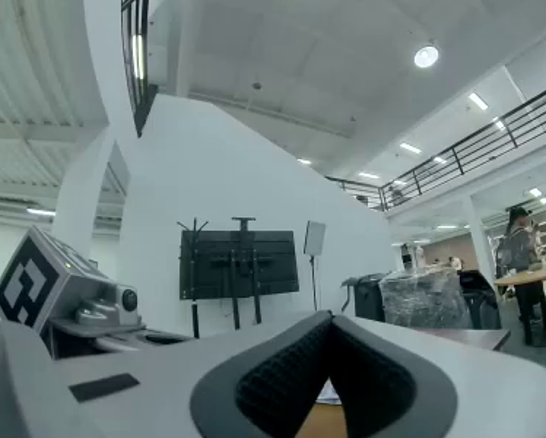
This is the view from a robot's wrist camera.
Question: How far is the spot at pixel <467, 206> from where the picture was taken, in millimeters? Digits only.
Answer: 3240

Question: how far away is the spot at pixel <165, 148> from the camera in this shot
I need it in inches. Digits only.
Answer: 103.8

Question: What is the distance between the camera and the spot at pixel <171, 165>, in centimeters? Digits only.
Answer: 260.1

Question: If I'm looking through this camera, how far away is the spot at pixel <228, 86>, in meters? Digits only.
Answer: 5.109

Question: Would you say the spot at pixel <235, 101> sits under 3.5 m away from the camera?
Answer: No

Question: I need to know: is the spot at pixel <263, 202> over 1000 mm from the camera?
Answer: Yes

